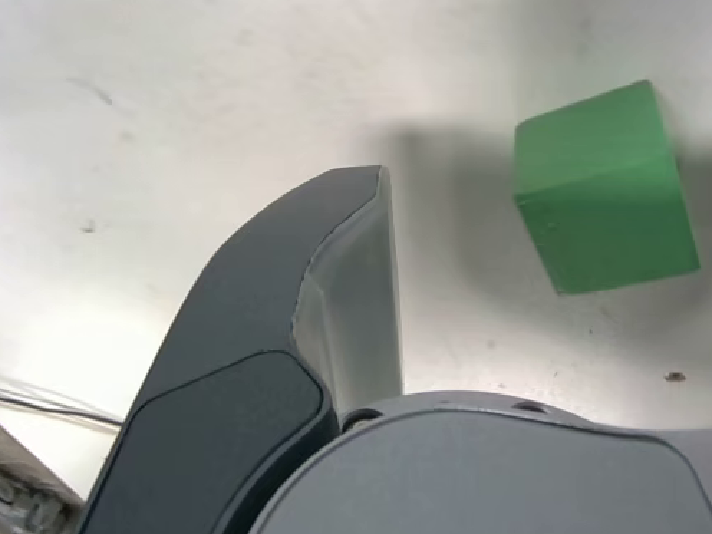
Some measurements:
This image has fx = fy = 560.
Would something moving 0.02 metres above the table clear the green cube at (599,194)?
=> no
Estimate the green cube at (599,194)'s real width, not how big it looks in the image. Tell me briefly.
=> My estimate is 0.038 metres.
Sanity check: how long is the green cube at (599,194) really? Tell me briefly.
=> About 0.054 metres.
